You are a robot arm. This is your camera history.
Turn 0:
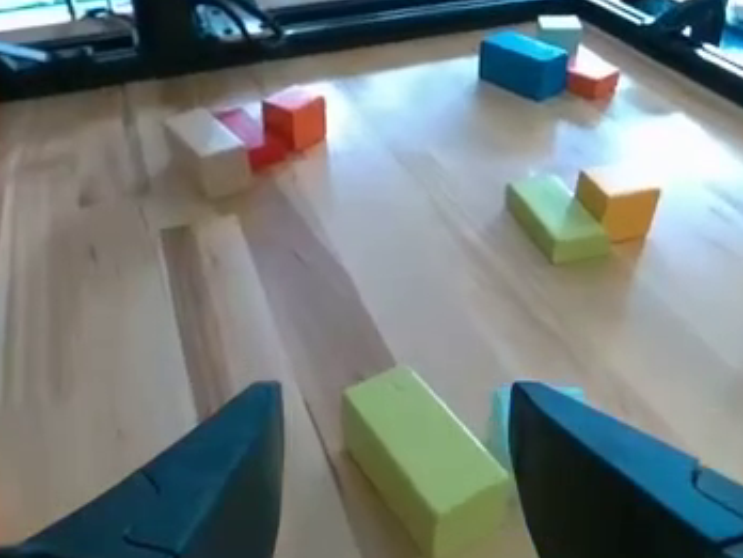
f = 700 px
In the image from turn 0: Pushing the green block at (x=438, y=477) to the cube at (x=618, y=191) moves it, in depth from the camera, farther
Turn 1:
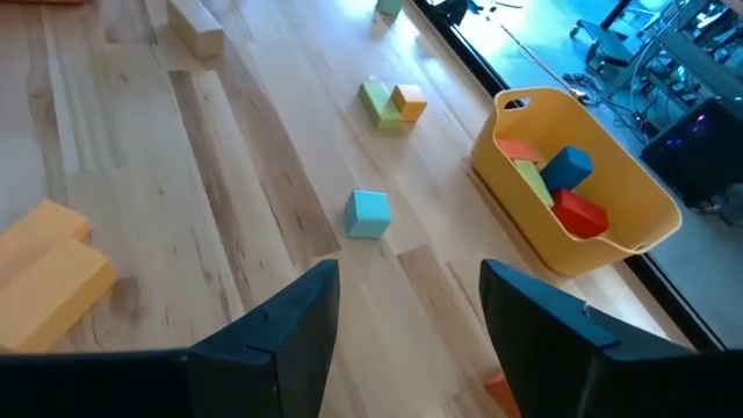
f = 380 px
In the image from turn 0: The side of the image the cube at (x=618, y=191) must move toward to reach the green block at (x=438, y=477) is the left.
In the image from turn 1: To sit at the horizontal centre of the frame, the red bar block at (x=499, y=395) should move left.
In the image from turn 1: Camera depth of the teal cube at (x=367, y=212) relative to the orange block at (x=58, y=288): farther.
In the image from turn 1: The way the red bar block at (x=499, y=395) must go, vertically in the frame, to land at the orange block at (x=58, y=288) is up.
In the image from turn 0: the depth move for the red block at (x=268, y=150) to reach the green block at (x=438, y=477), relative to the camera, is closer
